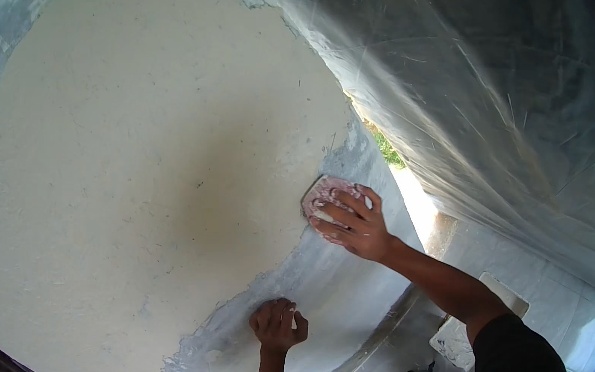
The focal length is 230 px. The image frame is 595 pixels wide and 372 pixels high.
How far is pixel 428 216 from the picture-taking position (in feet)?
4.61

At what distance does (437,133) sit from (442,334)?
756 millimetres

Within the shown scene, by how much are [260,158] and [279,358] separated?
0.39m

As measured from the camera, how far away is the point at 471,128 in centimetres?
38.1

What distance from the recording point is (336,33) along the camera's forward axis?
34.1 cm

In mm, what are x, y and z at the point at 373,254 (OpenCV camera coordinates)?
(124, 110, 350)

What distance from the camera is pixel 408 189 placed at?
5.410 feet

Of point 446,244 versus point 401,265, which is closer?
point 401,265

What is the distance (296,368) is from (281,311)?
16.77 inches

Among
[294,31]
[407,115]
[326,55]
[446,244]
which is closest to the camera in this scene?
[294,31]

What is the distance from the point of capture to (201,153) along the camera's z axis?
252mm

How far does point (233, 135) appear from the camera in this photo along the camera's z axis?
0.27 metres

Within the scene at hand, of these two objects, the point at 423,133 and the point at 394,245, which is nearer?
the point at 394,245

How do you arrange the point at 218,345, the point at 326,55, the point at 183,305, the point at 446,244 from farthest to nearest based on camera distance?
1. the point at 446,244
2. the point at 326,55
3. the point at 218,345
4. the point at 183,305

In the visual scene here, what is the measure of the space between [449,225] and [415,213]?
0.993ft

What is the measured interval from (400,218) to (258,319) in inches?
17.13

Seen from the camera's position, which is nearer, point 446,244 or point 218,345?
point 218,345

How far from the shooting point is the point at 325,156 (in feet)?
1.17

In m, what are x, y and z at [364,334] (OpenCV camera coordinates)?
(0.289, 0.628, 0.804)

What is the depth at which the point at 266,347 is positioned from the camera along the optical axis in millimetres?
385

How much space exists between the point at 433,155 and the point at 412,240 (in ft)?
0.91

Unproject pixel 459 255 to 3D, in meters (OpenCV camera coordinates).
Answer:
(1.003, 0.426, 1.127)

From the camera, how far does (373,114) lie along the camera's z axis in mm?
591
